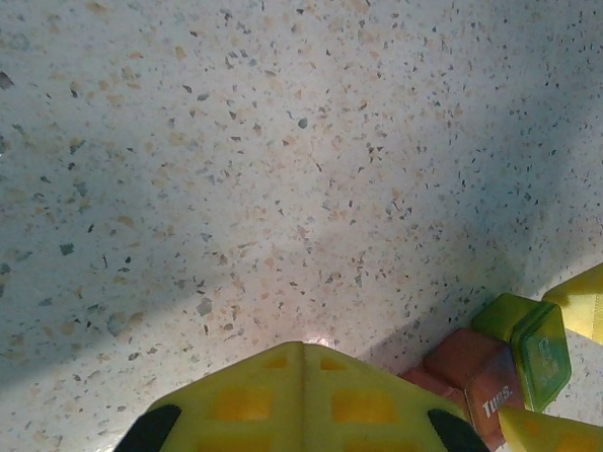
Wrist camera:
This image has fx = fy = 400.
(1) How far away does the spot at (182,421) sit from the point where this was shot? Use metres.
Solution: Approx. 0.06 m
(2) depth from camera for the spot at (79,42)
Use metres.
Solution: Approx. 0.09 m
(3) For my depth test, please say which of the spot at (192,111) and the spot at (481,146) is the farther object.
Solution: The spot at (481,146)
